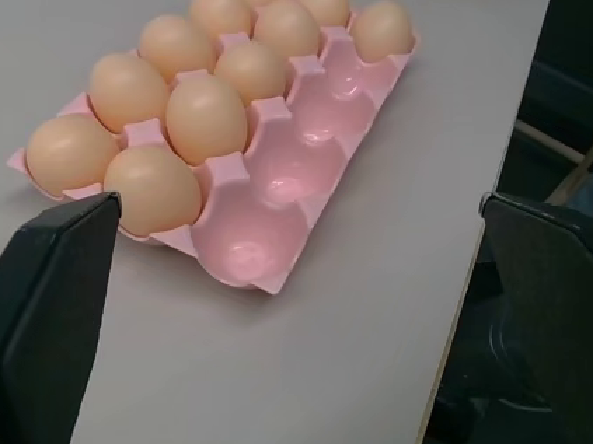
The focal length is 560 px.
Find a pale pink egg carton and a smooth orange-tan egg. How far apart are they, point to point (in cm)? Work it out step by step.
Pale pink egg carton: at (267, 193), depth ≈ 26.9 cm
Smooth orange-tan egg: at (70, 150), depth ≈ 23.5 cm
Gap across the image ≈ 8.6 cm
Depth gap = 26.9 - 23.5 = 3.4 cm
Distance = √(gap across the image² + depth gap²) = √(8.6² + 3.4²) = 9.2 cm
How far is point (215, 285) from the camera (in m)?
0.24
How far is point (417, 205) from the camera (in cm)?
28.5
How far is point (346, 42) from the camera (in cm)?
32.9
